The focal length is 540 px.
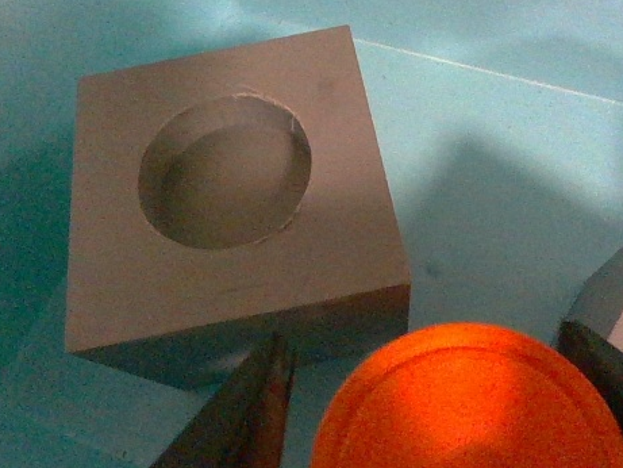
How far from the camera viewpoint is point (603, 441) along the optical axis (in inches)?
2.96

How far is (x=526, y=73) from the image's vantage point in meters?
0.25

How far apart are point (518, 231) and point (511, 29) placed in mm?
91

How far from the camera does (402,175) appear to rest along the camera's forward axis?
0.792 feet

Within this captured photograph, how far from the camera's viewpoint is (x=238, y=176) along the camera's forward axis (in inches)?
6.46

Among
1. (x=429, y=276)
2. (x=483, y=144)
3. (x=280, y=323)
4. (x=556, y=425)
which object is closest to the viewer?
(x=556, y=425)

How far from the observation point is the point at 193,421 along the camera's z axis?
0.252 feet

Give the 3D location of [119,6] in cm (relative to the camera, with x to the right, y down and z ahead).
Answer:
(-7.6, -9.1, 21.8)

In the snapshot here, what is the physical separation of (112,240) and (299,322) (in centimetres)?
5.5

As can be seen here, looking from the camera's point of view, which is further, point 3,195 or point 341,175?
point 3,195

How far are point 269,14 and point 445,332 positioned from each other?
243 millimetres

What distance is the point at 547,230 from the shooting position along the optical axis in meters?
0.22

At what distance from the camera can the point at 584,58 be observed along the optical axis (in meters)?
0.23

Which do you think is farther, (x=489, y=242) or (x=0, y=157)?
(x=489, y=242)

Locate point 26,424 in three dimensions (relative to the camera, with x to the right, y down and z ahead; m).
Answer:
(-0.105, 0.070, 0.210)

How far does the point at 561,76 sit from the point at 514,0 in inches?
1.87

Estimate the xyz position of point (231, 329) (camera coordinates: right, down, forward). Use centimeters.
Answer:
(-2.1, 2.5, 14.4)

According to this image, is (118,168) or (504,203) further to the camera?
(504,203)

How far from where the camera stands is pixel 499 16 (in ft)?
0.74

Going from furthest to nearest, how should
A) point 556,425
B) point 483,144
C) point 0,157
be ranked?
point 483,144
point 0,157
point 556,425

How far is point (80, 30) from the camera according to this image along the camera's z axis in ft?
0.67

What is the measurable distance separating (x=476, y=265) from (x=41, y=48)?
18.2 centimetres

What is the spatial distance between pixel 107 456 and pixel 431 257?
144 millimetres
